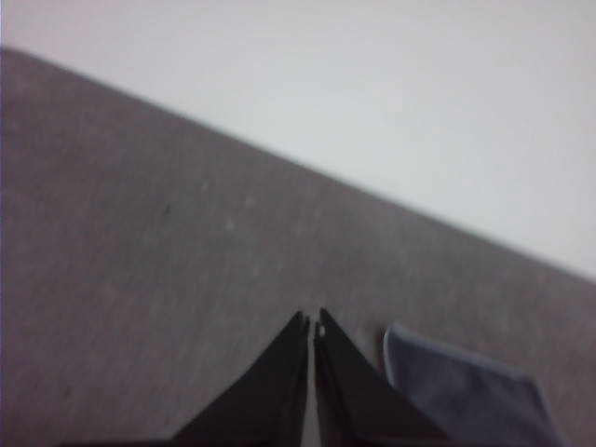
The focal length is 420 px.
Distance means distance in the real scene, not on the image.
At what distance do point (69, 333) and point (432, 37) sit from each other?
24.58 inches

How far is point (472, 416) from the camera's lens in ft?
1.51

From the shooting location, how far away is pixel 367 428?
0.232 feet

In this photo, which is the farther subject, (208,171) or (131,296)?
(208,171)

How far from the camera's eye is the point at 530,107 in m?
0.72

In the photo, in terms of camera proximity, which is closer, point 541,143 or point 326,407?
point 326,407

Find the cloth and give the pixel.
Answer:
(466, 396)

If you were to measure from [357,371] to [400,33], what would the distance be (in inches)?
26.23

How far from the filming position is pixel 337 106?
28.57 inches

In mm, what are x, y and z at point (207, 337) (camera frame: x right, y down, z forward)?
(-96, 108, 398)

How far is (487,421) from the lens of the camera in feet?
1.52

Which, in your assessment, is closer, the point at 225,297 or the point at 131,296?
the point at 131,296

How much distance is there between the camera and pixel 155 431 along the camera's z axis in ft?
1.03

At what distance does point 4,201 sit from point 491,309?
2.149ft

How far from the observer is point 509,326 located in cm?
65.0

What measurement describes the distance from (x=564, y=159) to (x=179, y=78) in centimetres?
69.7

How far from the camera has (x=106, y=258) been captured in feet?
1.38

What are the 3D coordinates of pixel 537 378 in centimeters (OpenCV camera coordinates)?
(30.6, 21.0, 57.2)
